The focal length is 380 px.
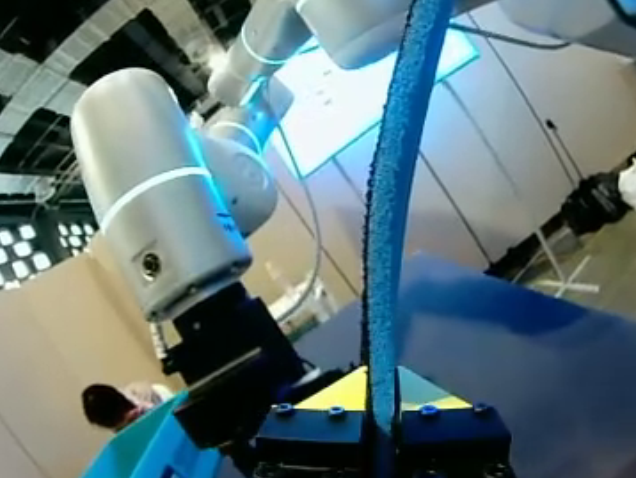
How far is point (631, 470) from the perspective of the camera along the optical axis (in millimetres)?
164

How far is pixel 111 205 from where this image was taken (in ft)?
0.768

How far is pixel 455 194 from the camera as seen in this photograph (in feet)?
6.990

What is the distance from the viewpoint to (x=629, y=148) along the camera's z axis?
6.292 ft

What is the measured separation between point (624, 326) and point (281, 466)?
396mm

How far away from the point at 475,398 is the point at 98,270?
3.013m

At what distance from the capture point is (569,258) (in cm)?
177.7

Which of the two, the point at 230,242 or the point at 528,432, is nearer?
the point at 230,242

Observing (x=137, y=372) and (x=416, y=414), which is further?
(x=137, y=372)

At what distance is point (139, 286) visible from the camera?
0.762 feet

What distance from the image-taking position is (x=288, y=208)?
2326mm

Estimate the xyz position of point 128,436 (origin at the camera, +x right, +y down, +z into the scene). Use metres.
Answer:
(-0.482, 0.473, 0.743)

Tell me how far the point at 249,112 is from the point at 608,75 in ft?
8.558

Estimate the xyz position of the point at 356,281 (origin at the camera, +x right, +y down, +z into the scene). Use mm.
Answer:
(236, 268, 2343)

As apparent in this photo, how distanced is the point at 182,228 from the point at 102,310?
2840 mm

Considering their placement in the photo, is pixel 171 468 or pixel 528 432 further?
pixel 171 468

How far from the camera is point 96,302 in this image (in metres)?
2.511
